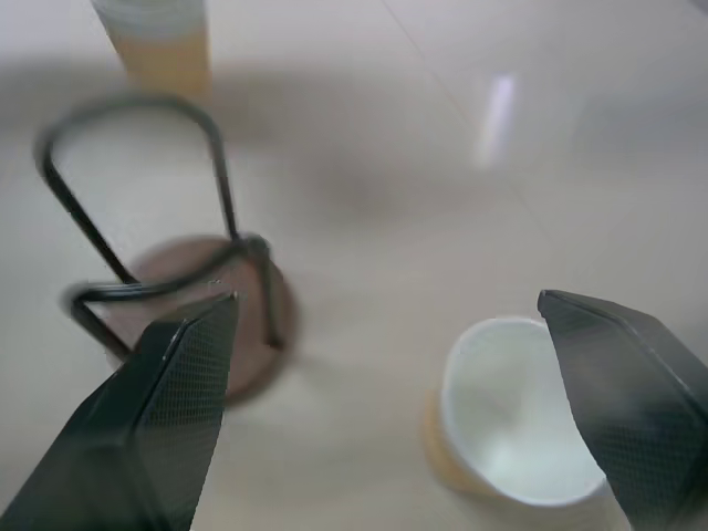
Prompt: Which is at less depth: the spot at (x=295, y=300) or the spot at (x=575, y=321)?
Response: spot at (x=575, y=321)

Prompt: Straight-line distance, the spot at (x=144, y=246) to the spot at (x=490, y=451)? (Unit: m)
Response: 0.236

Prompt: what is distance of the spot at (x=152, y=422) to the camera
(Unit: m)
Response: 0.061

